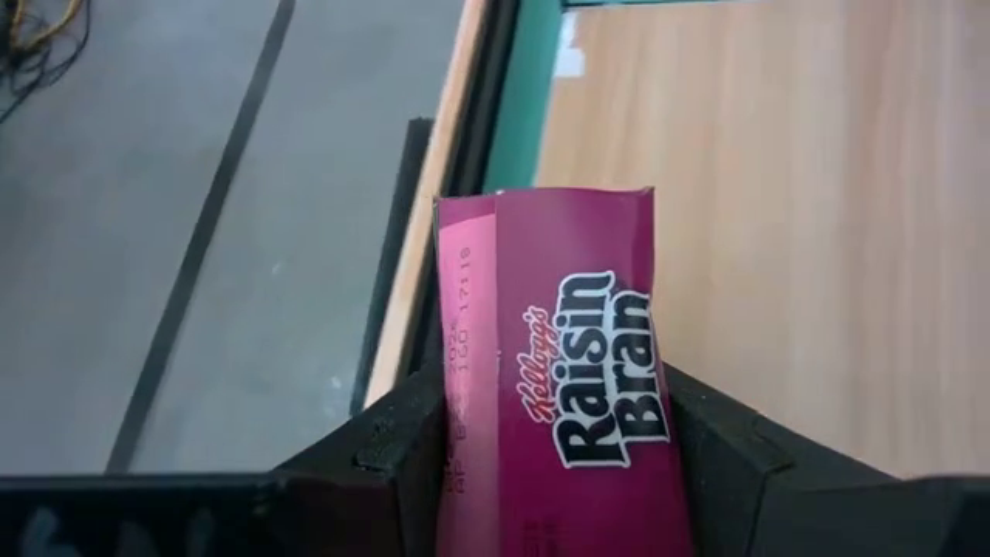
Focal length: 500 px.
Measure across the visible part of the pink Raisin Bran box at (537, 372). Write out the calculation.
Physical span ≈ 3.4 cm
Opposite edges: (447, 373), (662, 372)
Apparent span = √((662 − 447)² + (373 − 372)²) = 215 px
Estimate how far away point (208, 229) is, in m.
1.44
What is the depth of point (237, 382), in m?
1.24
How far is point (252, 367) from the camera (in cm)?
124.2
